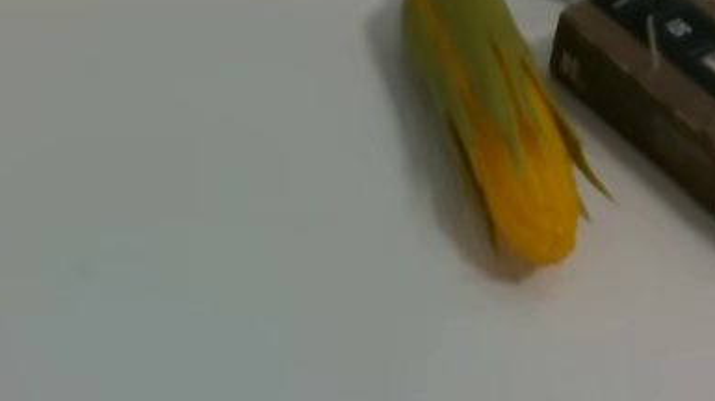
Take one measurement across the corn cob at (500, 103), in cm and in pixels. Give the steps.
Actual size ≈ 4.7 cm
Edge pixels: (449, 129), (542, 83)
Size in pixels = √((542 - 449)² + (129 - 83)²) = 104 px
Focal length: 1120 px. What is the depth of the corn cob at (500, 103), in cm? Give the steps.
Distance from the camera = focal length · actual size / size in pixels = 1120 · 4.7 / 104 = 50.6 cm
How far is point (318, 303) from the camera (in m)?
0.50
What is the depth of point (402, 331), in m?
0.49
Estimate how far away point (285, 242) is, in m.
0.53
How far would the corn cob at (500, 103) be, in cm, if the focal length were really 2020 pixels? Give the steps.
Distance from the camera = focal length · actual size / size in pixels = 2020 · 4.7 / 104 = 91.3 cm
